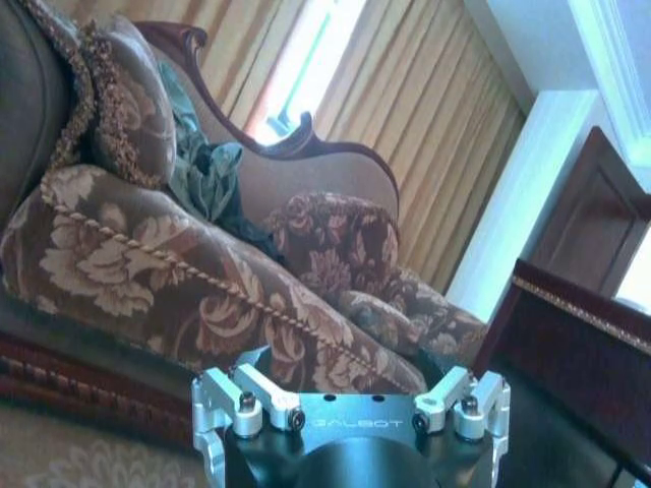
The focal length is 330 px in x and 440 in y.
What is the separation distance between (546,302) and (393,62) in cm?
219.1

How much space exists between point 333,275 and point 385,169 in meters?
0.80

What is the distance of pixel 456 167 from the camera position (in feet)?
9.98

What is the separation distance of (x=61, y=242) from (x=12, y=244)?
0.07 meters

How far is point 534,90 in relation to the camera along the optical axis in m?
2.84

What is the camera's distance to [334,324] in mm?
973

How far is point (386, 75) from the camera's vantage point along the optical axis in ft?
8.38

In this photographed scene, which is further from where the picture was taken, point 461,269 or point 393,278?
point 461,269

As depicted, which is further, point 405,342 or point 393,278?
point 393,278

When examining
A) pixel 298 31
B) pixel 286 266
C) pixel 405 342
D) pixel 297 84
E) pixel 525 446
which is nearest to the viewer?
pixel 525 446

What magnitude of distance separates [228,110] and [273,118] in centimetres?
35.4

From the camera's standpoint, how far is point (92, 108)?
676 mm

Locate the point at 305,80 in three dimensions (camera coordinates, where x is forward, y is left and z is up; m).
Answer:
(2.353, 0.177, 0.887)

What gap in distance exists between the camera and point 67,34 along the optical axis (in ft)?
2.10

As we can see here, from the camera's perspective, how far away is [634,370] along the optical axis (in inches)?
21.98

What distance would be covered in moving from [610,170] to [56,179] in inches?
120.07

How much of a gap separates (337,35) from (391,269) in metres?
1.38

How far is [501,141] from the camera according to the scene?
319.4 centimetres

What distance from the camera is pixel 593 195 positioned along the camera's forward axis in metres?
2.32

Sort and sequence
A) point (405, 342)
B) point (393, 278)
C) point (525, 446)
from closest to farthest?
point (525, 446)
point (405, 342)
point (393, 278)

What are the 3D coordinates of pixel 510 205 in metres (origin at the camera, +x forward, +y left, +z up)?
(2.613, -1.419, 0.246)

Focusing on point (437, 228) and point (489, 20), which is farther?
point (437, 228)

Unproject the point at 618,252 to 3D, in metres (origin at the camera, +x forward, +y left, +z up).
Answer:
(2.519, -2.203, -0.031)
